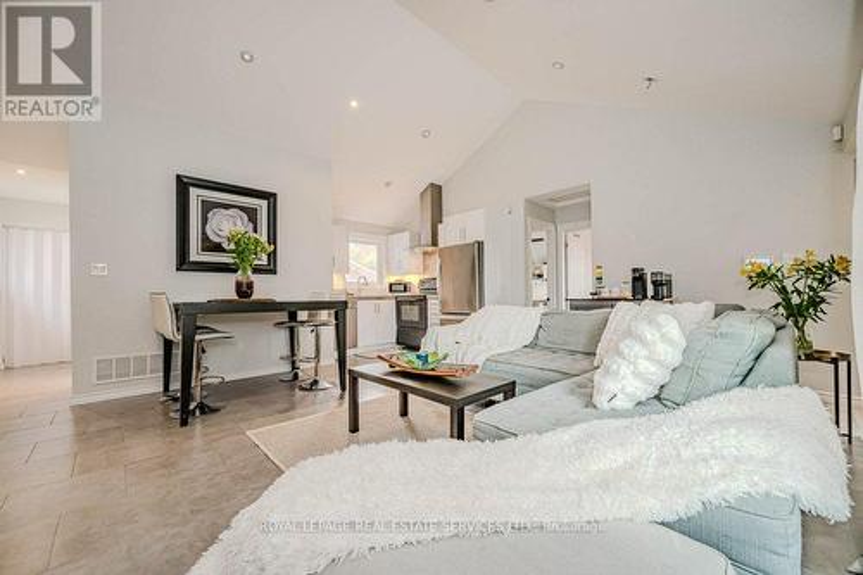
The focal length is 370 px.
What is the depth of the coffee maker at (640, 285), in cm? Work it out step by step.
Edges: (638, 267), (639, 300)
True span ≈ 34.6 cm
Apparent span = √((639 - 638)² + (300 - 267)²) = 33 px
Distance from the camera = focal length · true span / apparent span = 370 · 34.6 / 33 = 387.9 cm
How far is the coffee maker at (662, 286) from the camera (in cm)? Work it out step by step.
Edges: (661, 270), (661, 300)
True span ≈ 30.7 cm
Apparent span = 300 - 270 = 30 px
Distance from the camera = focal length · true span / apparent span = 370 · 30.7 / 30 = 378.6 cm
